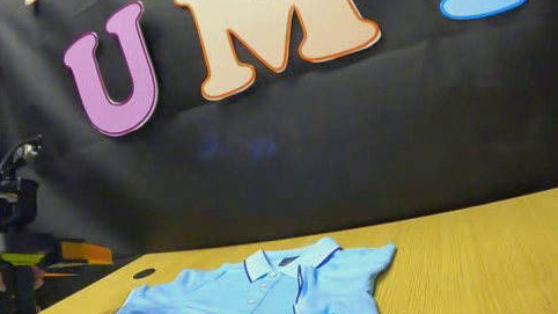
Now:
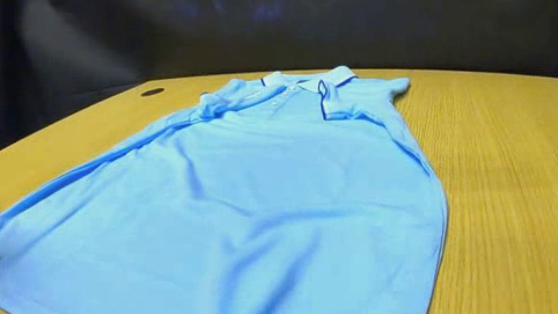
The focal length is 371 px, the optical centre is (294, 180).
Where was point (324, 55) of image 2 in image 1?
[310, 222]
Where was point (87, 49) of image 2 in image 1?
[79, 222]
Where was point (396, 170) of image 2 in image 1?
out of view
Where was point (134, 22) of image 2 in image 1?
[119, 193]
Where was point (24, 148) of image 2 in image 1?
out of view
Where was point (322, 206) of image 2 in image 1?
out of view
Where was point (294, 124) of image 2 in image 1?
out of view
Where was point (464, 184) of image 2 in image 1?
out of view
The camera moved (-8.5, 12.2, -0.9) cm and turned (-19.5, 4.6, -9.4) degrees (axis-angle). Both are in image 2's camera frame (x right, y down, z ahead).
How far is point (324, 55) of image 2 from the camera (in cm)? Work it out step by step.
Same point in image 1: (310, 222)
Lens distortion: too large to triangulate
Depth ≈ 72.8 cm
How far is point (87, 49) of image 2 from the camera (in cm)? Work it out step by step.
Same point in image 1: (79, 222)
Lens distortion: too large to triangulate
Depth ≈ 84.8 cm
